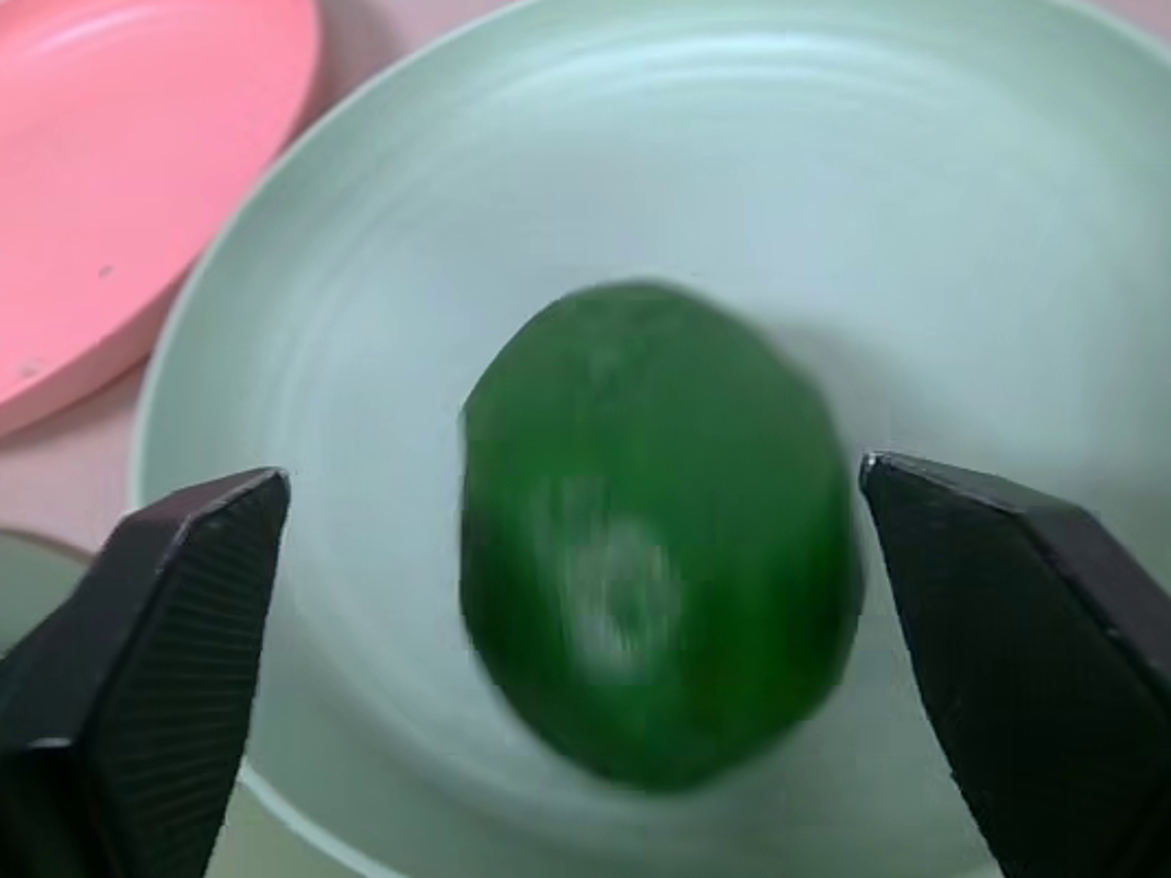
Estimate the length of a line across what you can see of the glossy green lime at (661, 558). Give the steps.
Physical size ~ 6.8 cm
Opposite edges: (661, 285), (661, 793)
Size in pixels = 793 - 285 = 508 px
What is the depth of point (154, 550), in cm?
7.1
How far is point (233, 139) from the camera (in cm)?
24.8
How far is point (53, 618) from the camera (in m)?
0.065
